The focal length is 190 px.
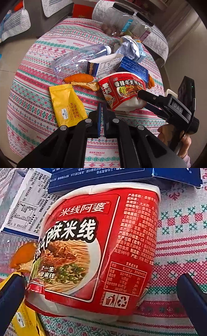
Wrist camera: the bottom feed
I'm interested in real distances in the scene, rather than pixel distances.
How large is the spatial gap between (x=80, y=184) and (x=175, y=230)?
3.30 inches

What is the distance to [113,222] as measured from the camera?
0.108 metres

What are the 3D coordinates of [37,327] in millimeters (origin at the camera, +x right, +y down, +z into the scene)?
(-83, 100, 216)

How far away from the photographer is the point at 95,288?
99mm

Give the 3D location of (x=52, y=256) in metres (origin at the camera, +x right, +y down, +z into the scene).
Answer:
(-0.032, 0.003, 0.116)

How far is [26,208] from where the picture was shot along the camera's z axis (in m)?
0.186

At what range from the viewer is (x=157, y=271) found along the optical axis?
0.142 meters

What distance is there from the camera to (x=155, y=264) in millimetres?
143

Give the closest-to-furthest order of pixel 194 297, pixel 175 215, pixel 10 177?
pixel 194 297 < pixel 175 215 < pixel 10 177

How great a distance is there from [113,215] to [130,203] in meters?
0.013

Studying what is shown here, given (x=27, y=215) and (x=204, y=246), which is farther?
(x=27, y=215)

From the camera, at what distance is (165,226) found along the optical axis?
0.140 m

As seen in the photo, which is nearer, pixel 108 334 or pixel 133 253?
pixel 133 253

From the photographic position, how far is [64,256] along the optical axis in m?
0.111

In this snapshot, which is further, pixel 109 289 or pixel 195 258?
pixel 195 258

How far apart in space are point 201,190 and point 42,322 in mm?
236

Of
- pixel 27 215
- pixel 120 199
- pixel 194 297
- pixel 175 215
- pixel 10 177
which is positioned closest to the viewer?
pixel 194 297

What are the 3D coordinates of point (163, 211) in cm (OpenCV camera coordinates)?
(4.8, -3.1, 14.2)

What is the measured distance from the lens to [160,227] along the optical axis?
143 millimetres

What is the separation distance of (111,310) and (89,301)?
0.014 metres

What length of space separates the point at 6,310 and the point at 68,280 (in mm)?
39

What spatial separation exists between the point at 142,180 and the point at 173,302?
9.2 centimetres

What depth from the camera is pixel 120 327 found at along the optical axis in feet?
0.522
